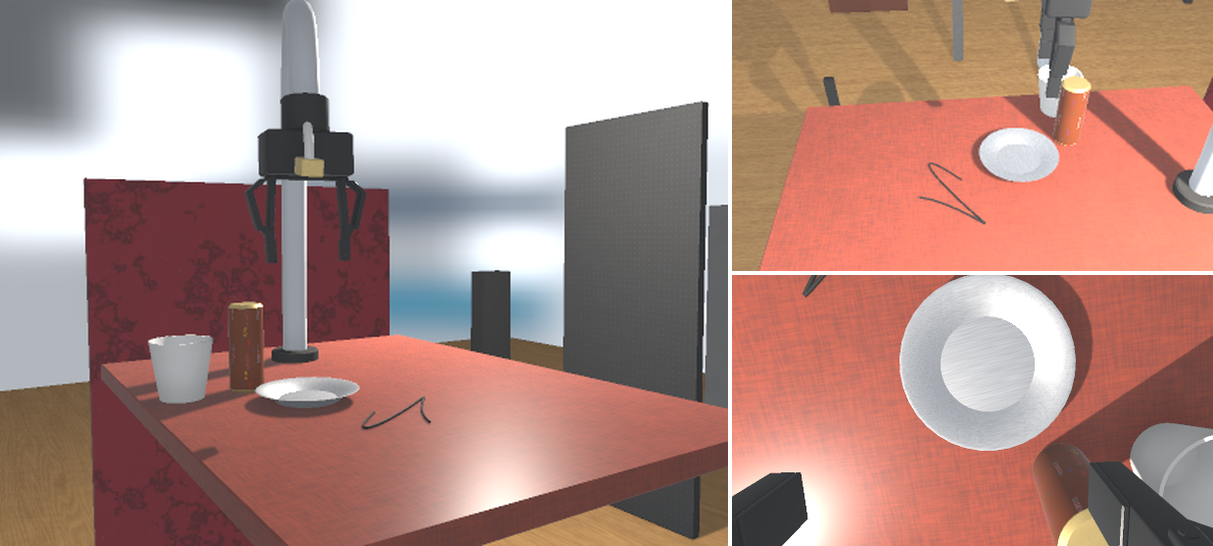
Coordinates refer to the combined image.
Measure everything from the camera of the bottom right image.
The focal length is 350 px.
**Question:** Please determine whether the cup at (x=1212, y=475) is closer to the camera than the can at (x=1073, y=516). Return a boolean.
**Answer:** false

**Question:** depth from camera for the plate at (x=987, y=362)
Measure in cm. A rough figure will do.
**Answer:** approximately 31 cm

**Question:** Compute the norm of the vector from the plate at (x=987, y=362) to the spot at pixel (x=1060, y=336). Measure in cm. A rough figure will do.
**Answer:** approximately 7 cm

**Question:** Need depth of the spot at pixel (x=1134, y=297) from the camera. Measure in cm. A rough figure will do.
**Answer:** approximately 30 cm

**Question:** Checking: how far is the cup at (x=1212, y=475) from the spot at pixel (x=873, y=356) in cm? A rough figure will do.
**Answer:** approximately 32 cm

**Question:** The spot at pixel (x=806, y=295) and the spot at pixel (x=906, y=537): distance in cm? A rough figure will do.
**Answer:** approximately 24 cm

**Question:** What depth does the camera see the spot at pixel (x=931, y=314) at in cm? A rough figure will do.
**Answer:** approximately 30 cm

